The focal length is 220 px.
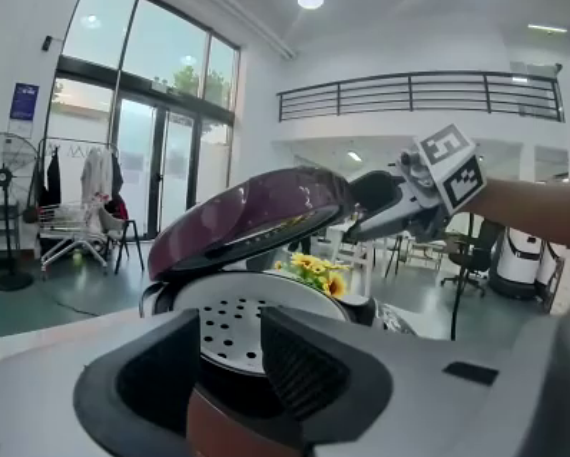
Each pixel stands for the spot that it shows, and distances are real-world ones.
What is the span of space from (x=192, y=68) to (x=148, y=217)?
3.02m

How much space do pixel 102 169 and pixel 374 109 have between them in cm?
502.2

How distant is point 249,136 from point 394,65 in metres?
3.56

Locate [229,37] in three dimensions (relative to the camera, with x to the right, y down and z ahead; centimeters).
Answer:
(-100.7, -430.8, 370.9)

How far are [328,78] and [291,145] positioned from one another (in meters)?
1.97

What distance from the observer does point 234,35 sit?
3.63 m

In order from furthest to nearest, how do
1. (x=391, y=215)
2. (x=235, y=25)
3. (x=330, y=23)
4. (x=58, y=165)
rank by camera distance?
(x=330, y=23) > (x=235, y=25) > (x=58, y=165) > (x=391, y=215)

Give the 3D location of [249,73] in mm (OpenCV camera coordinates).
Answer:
(-643, -3539, 4198)

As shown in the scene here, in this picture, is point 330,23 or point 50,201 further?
point 330,23

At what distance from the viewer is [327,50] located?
4.47m

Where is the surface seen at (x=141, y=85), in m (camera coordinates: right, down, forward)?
(-2.152, -2.265, 2.439)

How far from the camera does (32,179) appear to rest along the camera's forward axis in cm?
135.6

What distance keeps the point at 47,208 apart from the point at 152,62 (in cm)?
288.6

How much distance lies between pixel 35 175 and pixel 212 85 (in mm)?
3683

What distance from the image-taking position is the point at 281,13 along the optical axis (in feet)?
12.34

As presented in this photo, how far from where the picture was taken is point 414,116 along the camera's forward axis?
149.16 inches

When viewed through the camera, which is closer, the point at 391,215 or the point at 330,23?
the point at 391,215

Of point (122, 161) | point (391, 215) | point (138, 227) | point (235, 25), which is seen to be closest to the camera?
point (391, 215)

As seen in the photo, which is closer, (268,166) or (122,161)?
(122,161)

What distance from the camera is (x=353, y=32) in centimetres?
408.0

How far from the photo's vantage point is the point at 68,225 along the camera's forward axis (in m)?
1.80

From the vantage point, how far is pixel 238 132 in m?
4.33

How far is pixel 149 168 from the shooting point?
2966 millimetres
